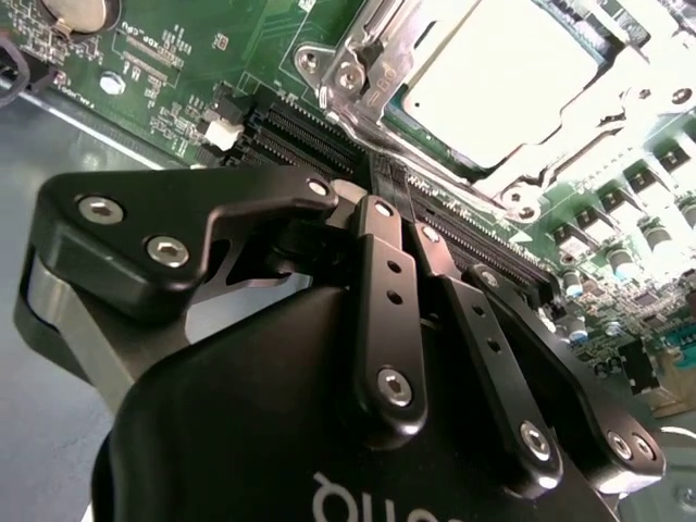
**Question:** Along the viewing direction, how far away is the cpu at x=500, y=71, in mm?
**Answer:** Looks like 120 millimeters.

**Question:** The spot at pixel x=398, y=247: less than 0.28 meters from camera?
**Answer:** Yes.

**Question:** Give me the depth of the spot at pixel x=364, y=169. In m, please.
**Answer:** Somewhere near 0.148 meters.

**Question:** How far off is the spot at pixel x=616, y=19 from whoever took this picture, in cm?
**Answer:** The camera is 11.3 centimeters from the spot at pixel x=616, y=19.

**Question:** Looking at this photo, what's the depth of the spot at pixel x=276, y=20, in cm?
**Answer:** Estimated at 12.6 centimeters.

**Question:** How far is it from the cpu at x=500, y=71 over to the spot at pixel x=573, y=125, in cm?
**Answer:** 3.0 centimeters

